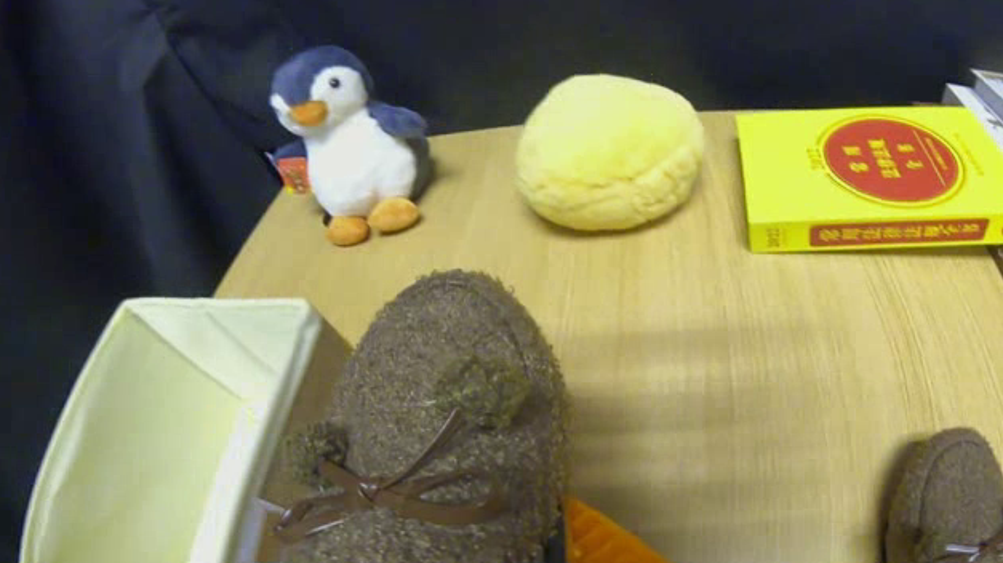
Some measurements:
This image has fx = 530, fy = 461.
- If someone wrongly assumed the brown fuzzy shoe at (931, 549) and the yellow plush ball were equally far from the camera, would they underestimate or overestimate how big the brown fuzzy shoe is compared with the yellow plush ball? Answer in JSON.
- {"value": "overestimate"}
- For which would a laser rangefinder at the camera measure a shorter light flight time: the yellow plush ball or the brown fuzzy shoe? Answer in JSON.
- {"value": "the brown fuzzy shoe"}
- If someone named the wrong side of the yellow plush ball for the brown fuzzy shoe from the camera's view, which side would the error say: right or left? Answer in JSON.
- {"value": "left"}
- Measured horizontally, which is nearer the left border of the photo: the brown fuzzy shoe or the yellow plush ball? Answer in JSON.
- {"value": "the yellow plush ball"}
